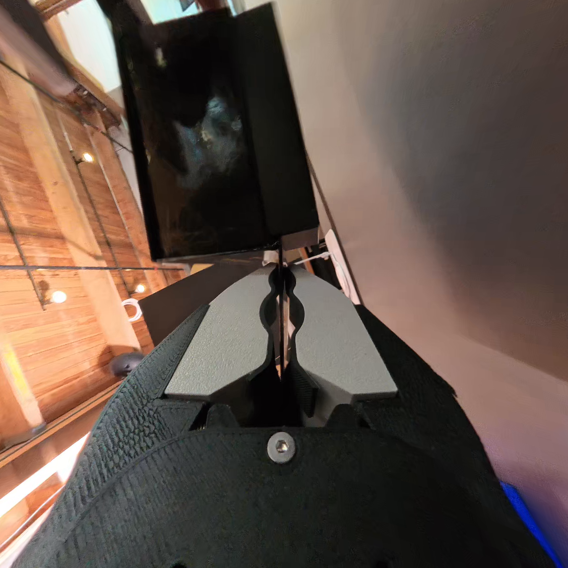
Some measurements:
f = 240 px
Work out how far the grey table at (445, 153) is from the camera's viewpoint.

Roughly 12.0 cm.

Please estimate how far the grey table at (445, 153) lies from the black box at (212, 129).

Roughly 11.6 cm.

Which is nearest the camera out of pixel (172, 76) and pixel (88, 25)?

Pixel (172, 76).

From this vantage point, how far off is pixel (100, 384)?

Roughly 277.3 cm.

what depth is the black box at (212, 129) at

Roughly 11.3 cm.

